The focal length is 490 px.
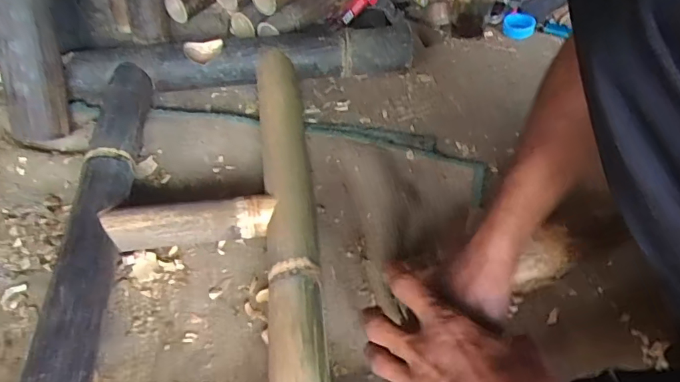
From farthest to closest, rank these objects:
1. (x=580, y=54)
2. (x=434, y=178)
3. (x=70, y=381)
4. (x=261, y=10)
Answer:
1. (x=261, y=10)
2. (x=434, y=178)
3. (x=70, y=381)
4. (x=580, y=54)

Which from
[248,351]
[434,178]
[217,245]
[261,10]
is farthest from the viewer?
[261,10]

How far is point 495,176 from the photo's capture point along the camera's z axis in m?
0.675

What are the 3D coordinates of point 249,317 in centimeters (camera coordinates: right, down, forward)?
(-10.2, 14.1, 54.9)

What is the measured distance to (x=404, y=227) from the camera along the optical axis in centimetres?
61.0

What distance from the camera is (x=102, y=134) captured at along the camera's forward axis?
629 mm

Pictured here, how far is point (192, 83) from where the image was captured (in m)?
0.763

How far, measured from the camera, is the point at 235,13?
876 mm

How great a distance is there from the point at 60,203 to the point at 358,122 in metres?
0.430

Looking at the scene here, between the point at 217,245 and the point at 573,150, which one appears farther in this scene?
the point at 217,245

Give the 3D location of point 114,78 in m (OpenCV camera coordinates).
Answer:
(-0.338, -0.169, 0.735)

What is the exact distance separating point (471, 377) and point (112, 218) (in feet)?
1.405

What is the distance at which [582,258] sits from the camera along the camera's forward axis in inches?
22.82

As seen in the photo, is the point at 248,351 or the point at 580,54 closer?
the point at 580,54

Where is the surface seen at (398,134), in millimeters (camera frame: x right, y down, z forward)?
(88, -85, 733)

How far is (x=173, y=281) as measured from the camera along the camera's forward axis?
1.894ft

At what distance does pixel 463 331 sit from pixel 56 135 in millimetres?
633

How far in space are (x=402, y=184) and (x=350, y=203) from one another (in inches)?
2.94

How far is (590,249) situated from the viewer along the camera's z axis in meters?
0.577

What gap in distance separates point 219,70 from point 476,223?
444 mm

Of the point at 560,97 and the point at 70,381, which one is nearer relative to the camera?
the point at 560,97

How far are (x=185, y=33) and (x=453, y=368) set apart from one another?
0.797 m

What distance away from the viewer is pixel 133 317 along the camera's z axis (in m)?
0.552
